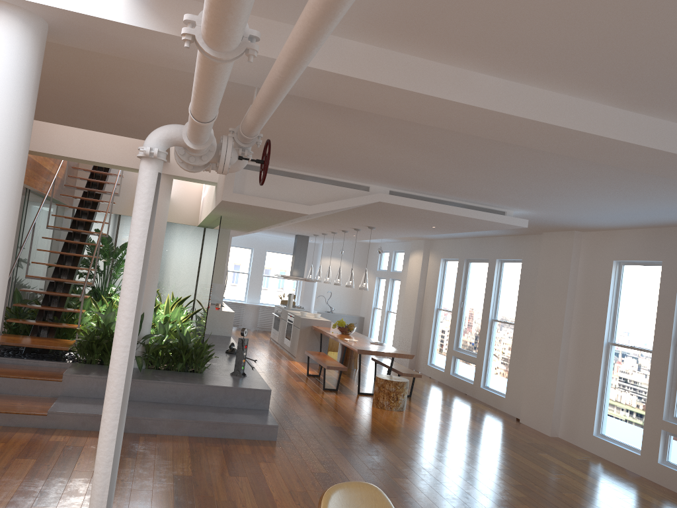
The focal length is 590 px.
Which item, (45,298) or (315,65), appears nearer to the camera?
(315,65)

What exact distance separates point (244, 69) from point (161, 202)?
4086mm

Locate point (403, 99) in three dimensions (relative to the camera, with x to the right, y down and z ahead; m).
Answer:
(0.34, -0.80, 3.02)

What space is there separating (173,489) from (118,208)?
7334 mm

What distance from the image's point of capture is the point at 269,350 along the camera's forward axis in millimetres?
12028

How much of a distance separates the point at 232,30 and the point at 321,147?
3458 millimetres

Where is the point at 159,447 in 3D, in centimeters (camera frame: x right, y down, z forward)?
(-156, 168, 510)

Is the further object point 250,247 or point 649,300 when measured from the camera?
point 250,247

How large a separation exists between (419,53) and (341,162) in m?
2.48

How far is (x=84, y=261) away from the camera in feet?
30.1

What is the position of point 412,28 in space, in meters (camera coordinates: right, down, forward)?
(0.33, -0.99, 2.58)

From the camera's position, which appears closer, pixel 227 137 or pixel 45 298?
pixel 227 137

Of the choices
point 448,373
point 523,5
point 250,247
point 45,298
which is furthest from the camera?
point 250,247

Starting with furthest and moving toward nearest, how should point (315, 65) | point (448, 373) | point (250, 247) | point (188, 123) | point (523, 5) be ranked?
point (250, 247)
point (448, 373)
point (315, 65)
point (188, 123)
point (523, 5)

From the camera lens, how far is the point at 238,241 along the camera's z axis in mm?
15614

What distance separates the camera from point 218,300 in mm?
12911

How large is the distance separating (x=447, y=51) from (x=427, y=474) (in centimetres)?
395

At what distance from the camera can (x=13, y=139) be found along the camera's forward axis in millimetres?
2509

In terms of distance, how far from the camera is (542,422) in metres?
7.80

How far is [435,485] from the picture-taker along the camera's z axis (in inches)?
201

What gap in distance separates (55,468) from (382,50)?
375cm

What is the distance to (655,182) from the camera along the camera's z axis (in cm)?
444

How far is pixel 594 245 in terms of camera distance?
7512mm
